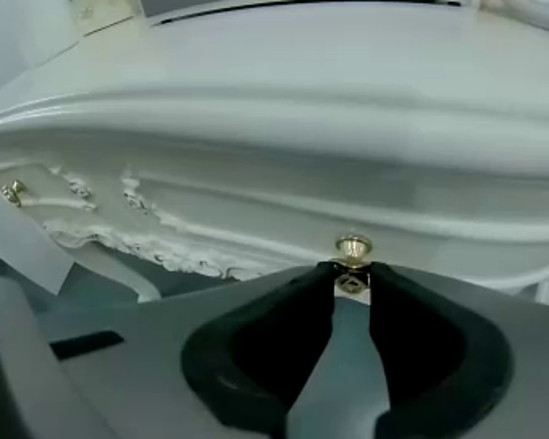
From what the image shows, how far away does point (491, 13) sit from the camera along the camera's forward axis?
6.4 cm

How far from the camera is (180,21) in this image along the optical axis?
5.70 inches

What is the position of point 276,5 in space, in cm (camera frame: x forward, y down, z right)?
(11.7, -13.1, -0.7)

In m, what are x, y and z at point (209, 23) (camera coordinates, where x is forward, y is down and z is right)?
(0.127, -0.120, -0.051)

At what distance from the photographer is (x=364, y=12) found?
89 mm

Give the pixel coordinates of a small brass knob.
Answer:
(352, 252)

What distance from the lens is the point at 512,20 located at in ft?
0.186

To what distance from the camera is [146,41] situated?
14.6 centimetres

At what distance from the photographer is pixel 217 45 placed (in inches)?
4.46

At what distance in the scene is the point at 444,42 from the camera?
71 mm

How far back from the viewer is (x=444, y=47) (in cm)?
7.0
